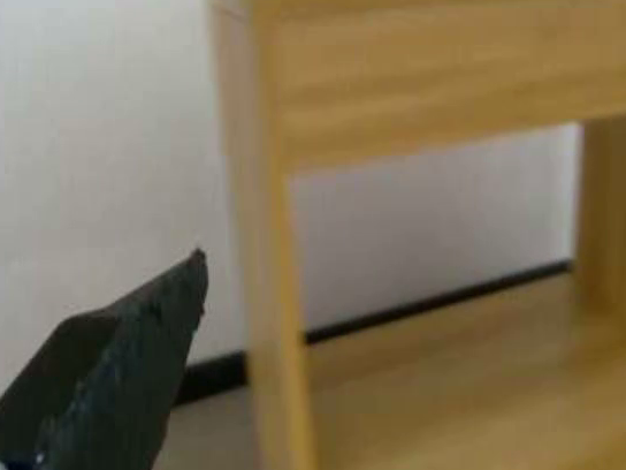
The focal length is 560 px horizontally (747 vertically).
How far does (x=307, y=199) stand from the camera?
0.89 metres

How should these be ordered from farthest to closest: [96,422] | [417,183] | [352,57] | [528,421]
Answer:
[417,183] > [528,421] > [352,57] > [96,422]

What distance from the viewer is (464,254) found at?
97.9 cm

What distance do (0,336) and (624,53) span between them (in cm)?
81.3

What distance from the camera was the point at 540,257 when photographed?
3.337 feet

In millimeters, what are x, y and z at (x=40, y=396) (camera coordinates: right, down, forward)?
(-39, 18, 86)

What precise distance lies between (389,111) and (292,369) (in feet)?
0.50

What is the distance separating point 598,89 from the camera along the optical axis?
0.41 meters

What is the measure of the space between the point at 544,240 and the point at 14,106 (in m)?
0.86

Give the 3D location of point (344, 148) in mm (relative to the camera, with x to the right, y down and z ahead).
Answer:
(22, -44, 380)

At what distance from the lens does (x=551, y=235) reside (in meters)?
1.01

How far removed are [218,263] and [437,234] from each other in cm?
37.2

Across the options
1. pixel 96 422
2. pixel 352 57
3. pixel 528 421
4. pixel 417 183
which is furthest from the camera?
pixel 417 183

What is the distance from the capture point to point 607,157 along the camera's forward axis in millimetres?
774

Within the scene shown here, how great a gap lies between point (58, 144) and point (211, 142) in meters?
0.19

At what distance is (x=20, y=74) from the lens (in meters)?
0.74

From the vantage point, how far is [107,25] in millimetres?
749

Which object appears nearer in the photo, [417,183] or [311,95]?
[311,95]

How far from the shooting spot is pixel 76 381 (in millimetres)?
87

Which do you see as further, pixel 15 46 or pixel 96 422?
pixel 15 46

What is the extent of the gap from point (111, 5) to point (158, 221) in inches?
8.85

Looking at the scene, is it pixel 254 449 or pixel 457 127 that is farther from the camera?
pixel 254 449

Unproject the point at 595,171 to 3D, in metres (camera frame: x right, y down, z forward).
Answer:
(0.429, -0.074, 0.798)
